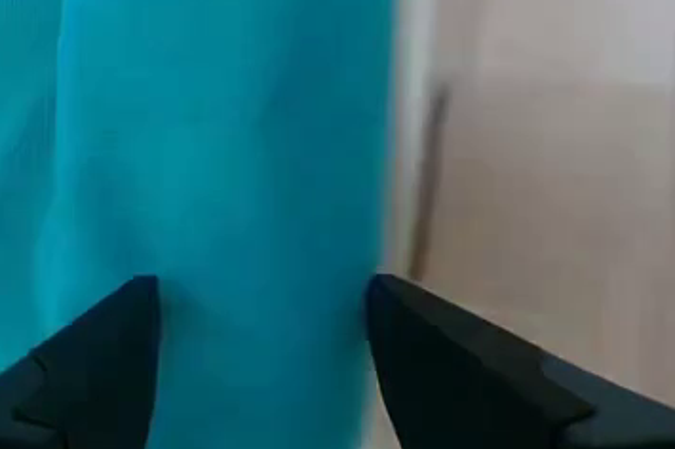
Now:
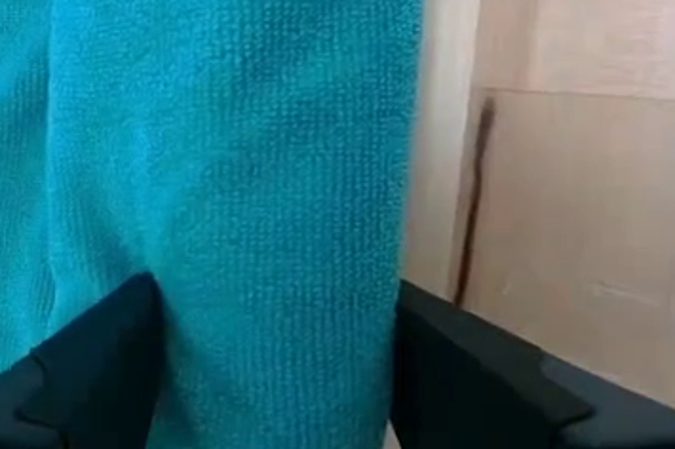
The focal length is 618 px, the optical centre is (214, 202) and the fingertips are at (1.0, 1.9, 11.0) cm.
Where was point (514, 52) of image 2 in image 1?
[462, 47]
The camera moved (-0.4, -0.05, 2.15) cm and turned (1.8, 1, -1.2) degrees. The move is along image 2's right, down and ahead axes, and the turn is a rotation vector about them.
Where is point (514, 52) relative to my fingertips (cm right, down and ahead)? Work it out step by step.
Match in image 1: (462, 47)
Lens distortion: small
With the camera's turn undone = (462, 47) rotated by (-1.8, -1, 1.2) degrees = (451, 73)
Shift in x = 451 − 514 = -63 px
Pixels from centre = 451 − 214 = 237 px
Depth = (focal length × move right − pixels from centre × move ahead) ÷ shift = (618 × (-0.4) − 237 × 2.15) ÷ (-63) = (-247.2 − 509.55) ÷ (-63) = -756.75 ÷ (-63) = 12.0 cm
Right of the camera = (x − centre x) × depth ÷ focal length = (514 − 214) × 12.0 ÷ 618 = 5.8 cm
Down from the camera = (y − centre y) × depth ÷ focal length = (52 − 202) × 12.0 ÷ 618 = -2.9 cm
Offset = (right, down, depth) − fingertips = (5.8, -2.9, 12.0) − (1.0, 1.9, 11.0) = (4.8, -4.8, 1.0) cm
Is that point where the fingertips would close? no
